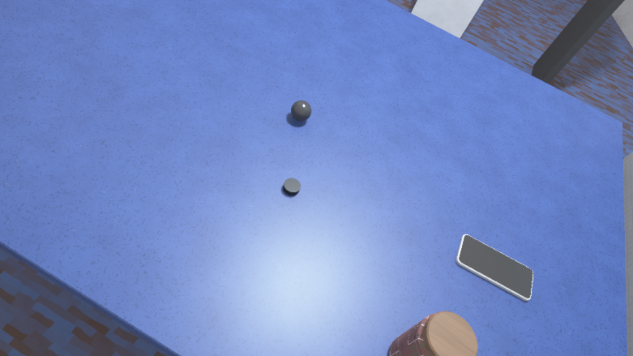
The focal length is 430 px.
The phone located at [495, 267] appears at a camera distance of 79cm.
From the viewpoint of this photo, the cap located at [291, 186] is 77cm away.
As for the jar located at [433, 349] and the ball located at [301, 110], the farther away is the ball.
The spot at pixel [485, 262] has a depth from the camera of 79cm.
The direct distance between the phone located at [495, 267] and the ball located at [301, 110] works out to 47cm.
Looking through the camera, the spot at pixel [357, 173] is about 84cm away.
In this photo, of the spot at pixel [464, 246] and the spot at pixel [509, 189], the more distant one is the spot at pixel [509, 189].
